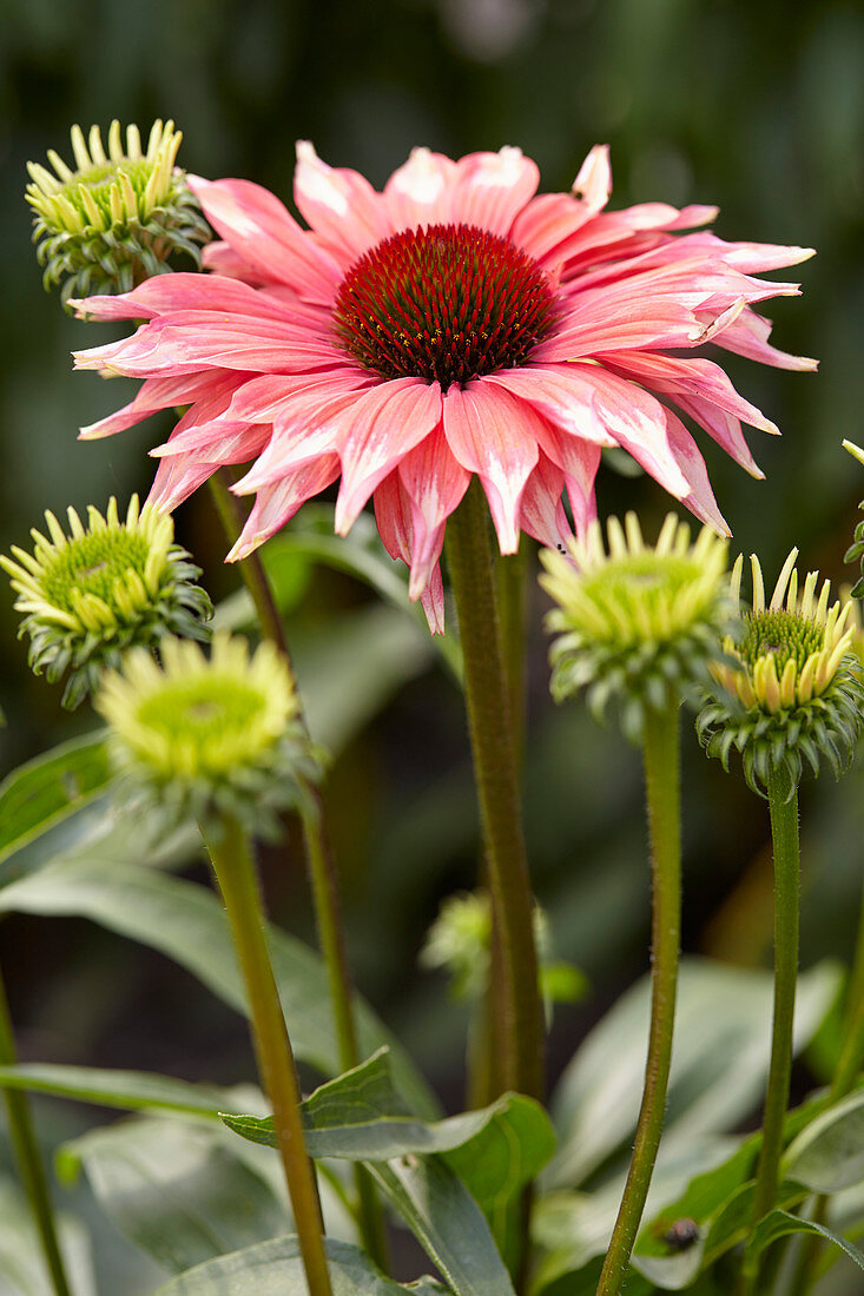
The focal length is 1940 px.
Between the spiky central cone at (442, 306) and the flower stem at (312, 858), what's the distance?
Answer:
About 89mm
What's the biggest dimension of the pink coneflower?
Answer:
About 105mm
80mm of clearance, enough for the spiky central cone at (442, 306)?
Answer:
Yep
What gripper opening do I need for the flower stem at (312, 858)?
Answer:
About 4mm
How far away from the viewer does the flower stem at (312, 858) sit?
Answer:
About 307mm
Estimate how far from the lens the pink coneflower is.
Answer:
About 293mm
